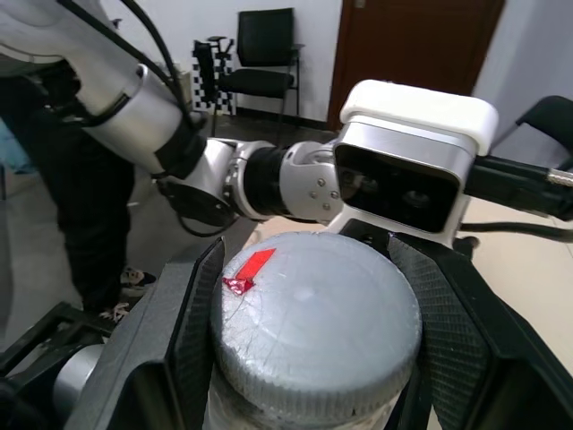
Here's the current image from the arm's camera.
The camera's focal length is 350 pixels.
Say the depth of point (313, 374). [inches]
Approximately 2.5 inches
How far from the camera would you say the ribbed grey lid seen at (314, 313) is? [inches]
Approximately 2.8 inches
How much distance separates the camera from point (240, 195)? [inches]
Approximately 11.2 inches
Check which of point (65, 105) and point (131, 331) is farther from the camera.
Point (65, 105)
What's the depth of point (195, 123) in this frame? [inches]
Approximately 11.6 inches
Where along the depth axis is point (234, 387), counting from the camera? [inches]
Approximately 2.7 inches
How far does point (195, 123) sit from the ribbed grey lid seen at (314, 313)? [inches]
Approximately 10.0 inches
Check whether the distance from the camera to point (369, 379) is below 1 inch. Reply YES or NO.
NO
